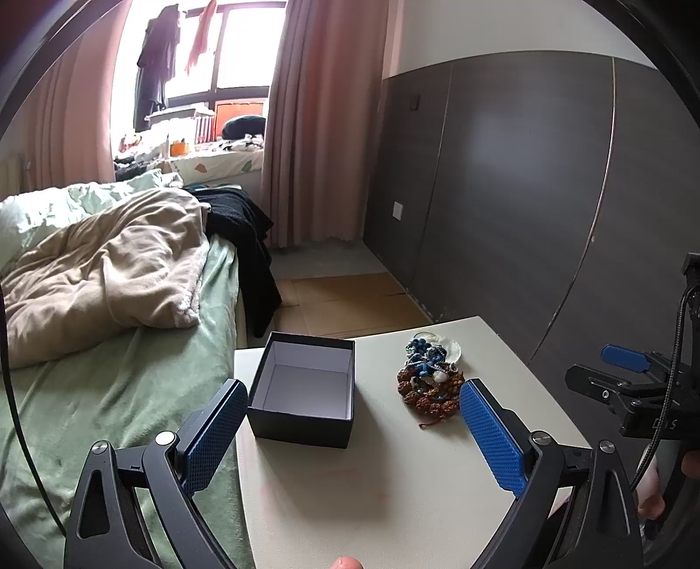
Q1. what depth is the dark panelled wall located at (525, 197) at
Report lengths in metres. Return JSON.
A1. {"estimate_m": 0.647}

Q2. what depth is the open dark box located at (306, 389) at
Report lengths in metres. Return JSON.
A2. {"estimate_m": 0.318}

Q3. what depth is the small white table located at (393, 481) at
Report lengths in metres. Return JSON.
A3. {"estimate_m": 0.229}

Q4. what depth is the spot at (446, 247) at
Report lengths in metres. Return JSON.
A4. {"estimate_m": 1.052}

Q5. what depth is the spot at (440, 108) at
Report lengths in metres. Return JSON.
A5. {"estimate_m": 0.895}

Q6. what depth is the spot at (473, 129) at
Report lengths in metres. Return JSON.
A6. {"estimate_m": 0.768}

